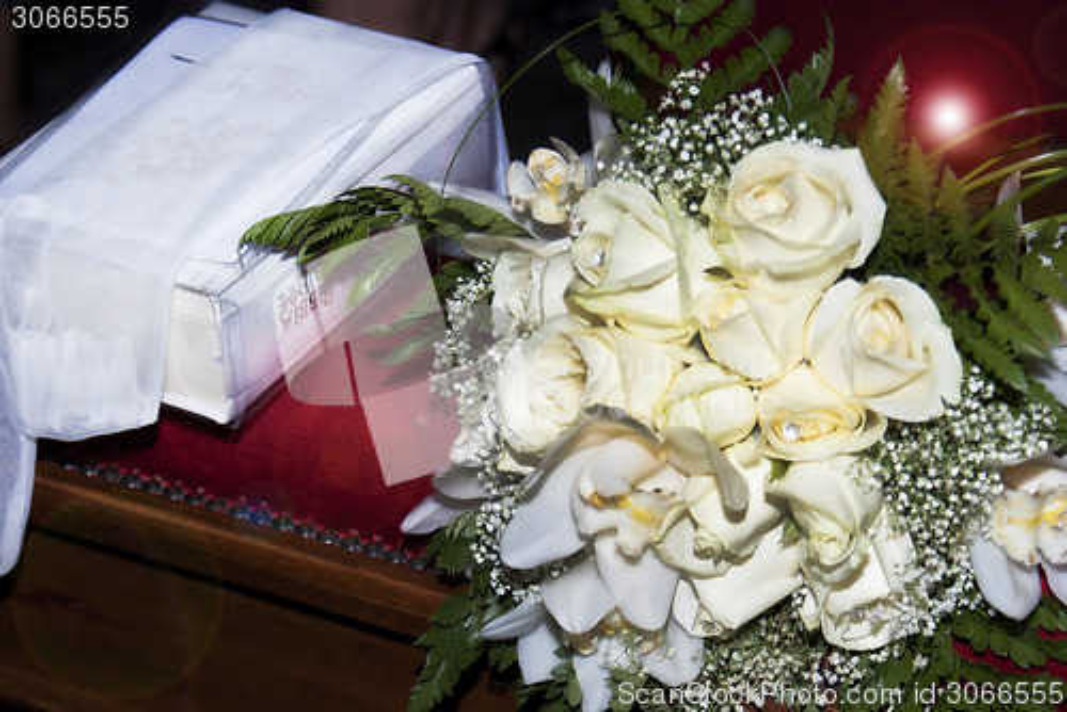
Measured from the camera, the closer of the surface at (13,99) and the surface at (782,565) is the surface at (782,565).
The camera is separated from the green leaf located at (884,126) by 82.1 centimeters.
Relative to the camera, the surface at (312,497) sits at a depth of 100.7 centimeters.
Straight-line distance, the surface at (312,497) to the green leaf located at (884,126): 35.9 centimeters.
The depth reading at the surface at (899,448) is 79.9 centimeters.
